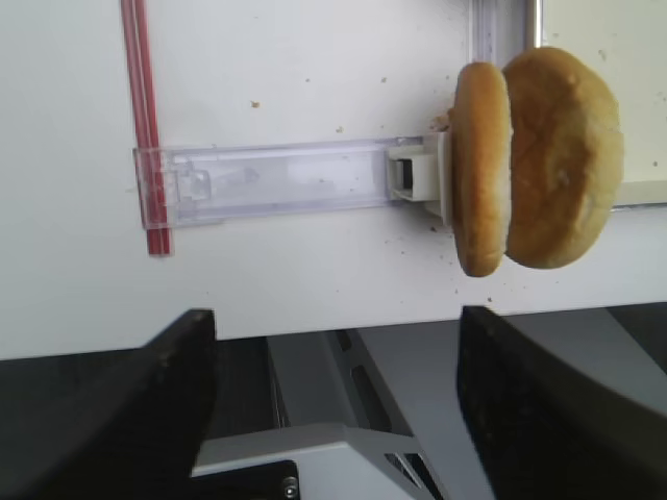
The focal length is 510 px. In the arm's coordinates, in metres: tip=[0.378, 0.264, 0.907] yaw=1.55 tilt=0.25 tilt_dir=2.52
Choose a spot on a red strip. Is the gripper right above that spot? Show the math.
Red strip: pixel (144, 114)
Where the gripper would land: (294, 232)
Offset right in the picture ≈ -0.070 m
Offset up in the picture ≈ 0.059 m
Picture right, in the arm's axes = (cos(yaw), sin(yaw)) = (cos(1.55), sin(1.55)) = (0.021, 1.000)
Picture up, in the arm's axes = (-sin(yaw), cos(yaw)) = (-1.000, 0.021)
Move = offset right × picture right + offset up × picture up = -0.070 × (0.021, 1.000) + 0.059 × (-1.000, 0.021) = (-0.060, -0.069) m
New position = tip + move = (0.378, 0.264) + (-0.060, -0.069) = (0.318, 0.195) m
Length of the move = √((-0.060)² + (-0.069)²) = 0.091 m
Lined up (within 0.02 m)? 0.091 ≥ 0.02, so no
